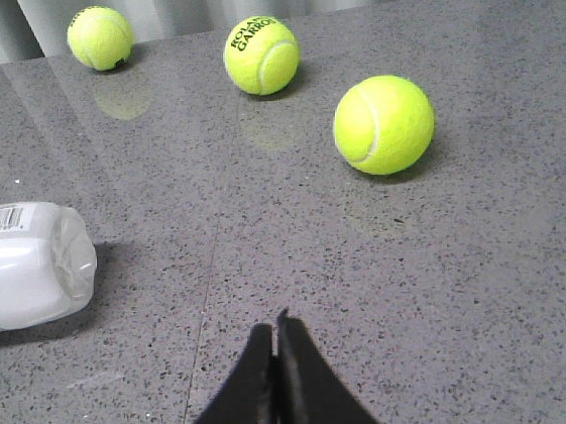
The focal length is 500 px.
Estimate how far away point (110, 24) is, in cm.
52.9
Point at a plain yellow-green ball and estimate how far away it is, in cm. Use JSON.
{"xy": [383, 122], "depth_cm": 31.7}
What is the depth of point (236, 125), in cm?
44.1
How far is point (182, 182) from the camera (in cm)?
39.3
